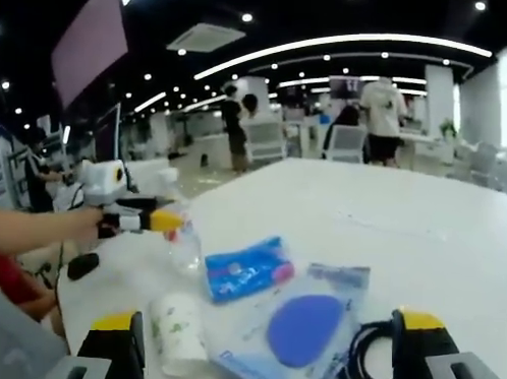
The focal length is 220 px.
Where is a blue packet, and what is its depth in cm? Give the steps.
Position in the image: (237, 274)
Edges: (208, 281), (287, 258)
Apparent span = sqrt((287 - 208)^2 + (281 - 258)^2) = 82 px
Physical span: about 12.7 cm
Distance from the camera = focal length * physical span / apparent span = 220 * 12.7 / 82 = 34.1 cm
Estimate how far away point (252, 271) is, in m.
0.319
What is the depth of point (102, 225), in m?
0.274
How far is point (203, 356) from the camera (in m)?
0.172
